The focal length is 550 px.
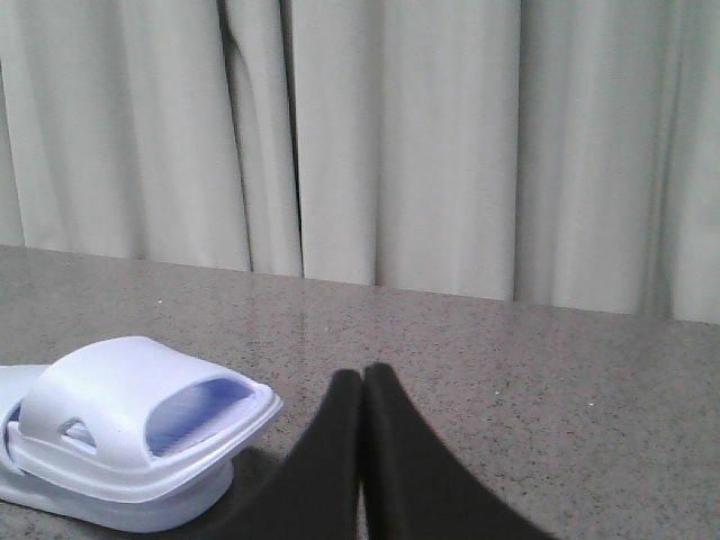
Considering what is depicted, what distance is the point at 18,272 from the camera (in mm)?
720

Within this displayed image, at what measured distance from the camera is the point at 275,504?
6.8 centimetres

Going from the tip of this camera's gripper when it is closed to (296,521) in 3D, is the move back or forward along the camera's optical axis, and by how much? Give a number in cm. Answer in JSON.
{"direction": "back", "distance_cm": 5.3}

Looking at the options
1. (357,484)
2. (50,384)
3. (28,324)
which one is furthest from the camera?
(28,324)

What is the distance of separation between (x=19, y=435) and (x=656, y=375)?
479mm

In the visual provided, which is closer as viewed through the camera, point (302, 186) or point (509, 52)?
point (509, 52)

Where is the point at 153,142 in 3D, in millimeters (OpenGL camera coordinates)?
(-282, 155, -741)

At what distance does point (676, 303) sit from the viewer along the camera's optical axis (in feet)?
1.990

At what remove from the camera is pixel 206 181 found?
0.708 meters

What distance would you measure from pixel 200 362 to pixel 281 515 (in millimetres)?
277

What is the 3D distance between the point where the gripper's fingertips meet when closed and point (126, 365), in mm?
230

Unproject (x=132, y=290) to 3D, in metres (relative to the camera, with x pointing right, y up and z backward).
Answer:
(-0.278, -0.039, -0.663)

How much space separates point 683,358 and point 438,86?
1.212 ft

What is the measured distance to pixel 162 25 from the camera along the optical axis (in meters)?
0.663

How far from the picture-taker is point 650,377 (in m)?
0.481

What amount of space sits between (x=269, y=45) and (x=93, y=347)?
0.437 metres

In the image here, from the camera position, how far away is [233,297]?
25.40 inches

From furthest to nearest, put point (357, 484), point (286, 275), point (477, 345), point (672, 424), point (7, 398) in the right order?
point (286, 275), point (477, 345), point (672, 424), point (7, 398), point (357, 484)

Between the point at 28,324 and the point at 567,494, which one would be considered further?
the point at 28,324

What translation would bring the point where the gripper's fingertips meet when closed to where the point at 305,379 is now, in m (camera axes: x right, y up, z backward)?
(-0.051, -0.072, -0.356)

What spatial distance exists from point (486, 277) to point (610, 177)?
0.553 feet

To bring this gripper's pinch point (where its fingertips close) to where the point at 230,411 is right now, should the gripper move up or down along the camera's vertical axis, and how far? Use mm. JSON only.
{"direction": "down", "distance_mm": 48}

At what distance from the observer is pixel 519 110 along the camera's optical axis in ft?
1.955

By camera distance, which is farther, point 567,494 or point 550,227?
point 550,227

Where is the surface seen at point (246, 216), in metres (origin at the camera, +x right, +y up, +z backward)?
(-0.154, 0.055, -0.724)

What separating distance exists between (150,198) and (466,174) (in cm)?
44.0

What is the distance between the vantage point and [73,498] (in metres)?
0.315
